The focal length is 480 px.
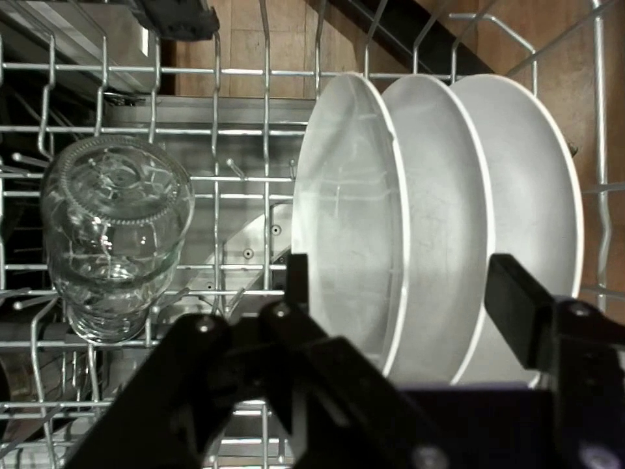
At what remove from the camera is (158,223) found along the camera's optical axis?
253 mm

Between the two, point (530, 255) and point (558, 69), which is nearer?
point (530, 255)

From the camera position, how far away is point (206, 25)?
0.357 metres

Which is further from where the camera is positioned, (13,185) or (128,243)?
(13,185)

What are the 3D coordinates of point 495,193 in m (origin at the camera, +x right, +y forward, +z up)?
(0.094, 0.246, 0.021)

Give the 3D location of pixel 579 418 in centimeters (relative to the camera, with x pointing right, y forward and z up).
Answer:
(4.4, 7.9, -3.0)

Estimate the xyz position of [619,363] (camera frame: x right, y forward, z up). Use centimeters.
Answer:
(6.0, 9.4, -2.5)

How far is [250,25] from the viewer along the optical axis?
99.6 cm

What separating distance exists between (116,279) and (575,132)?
40.42 inches

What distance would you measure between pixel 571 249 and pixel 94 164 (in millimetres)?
237

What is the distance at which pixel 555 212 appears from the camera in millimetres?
220

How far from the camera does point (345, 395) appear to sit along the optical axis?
8.3 centimetres

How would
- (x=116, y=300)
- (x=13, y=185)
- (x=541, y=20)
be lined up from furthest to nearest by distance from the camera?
(x=541, y=20)
(x=13, y=185)
(x=116, y=300)

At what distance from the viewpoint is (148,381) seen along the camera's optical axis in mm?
96

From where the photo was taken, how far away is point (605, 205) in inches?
10.91

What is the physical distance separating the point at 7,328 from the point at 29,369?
69mm

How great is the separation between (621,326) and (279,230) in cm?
31.9

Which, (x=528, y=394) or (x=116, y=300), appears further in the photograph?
(x=116, y=300)

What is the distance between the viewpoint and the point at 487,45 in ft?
3.145

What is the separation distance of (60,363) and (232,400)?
1.238 ft

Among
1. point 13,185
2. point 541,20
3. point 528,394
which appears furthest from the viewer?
point 541,20

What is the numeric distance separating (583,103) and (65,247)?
42.25 inches

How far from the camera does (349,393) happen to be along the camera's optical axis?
83 millimetres
